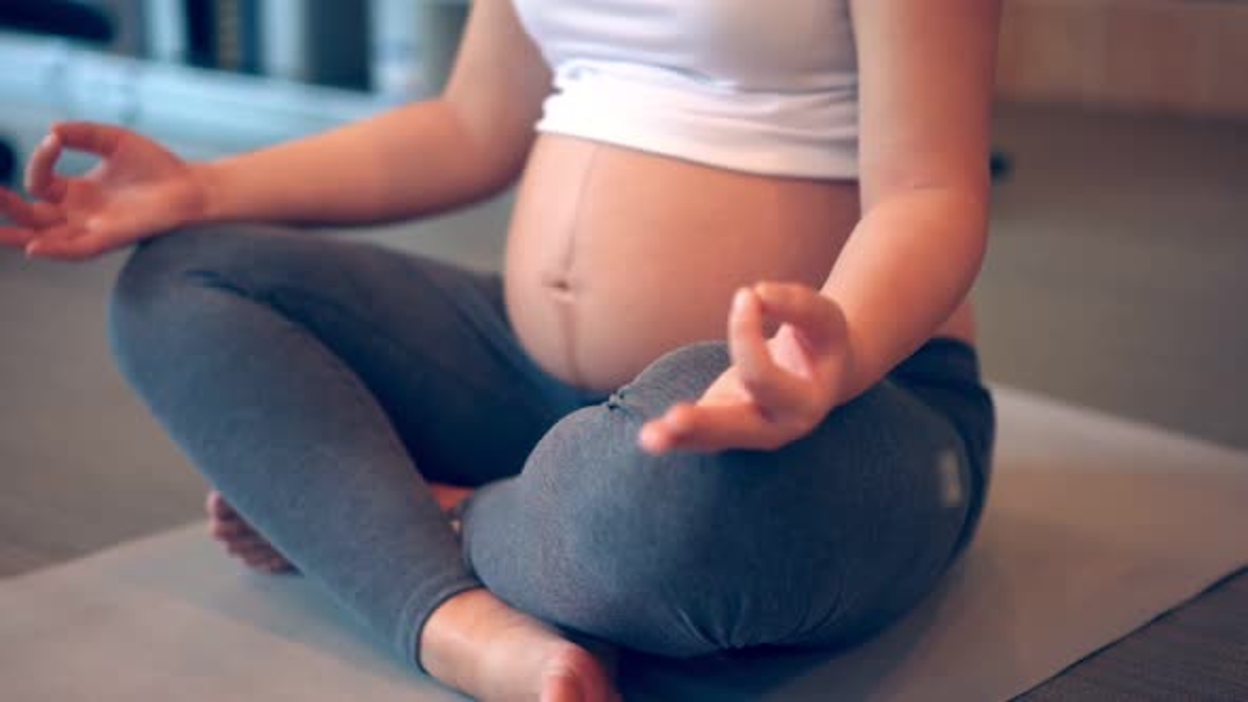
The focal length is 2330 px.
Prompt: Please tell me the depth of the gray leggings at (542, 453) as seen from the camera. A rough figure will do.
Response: About 156 centimeters.

